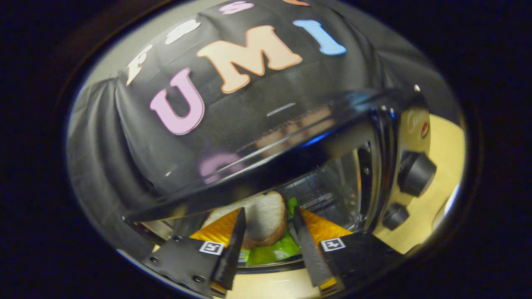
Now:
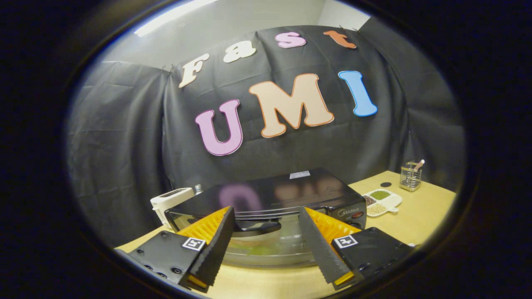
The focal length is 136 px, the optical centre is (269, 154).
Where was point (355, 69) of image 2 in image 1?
[311, 19]
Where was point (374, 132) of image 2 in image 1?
[350, 69]
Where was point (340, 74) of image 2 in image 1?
[296, 22]
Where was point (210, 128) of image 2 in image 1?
[167, 108]
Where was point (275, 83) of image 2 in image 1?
[225, 40]
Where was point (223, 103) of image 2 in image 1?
[173, 77]
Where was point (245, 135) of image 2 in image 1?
[206, 100]
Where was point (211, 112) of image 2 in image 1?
[163, 91]
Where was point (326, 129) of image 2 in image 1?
[296, 70]
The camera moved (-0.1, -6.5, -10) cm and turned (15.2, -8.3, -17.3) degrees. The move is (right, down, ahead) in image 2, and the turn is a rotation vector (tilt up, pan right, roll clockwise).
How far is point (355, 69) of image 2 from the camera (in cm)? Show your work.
Match in image 1: (311, 19)
Lens distortion: too large to triangulate
Depth by eye ~ 51.5 cm
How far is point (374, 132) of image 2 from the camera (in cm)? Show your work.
Match in image 1: (350, 69)
Lens distortion: too large to triangulate
Depth by eye ~ 54.5 cm
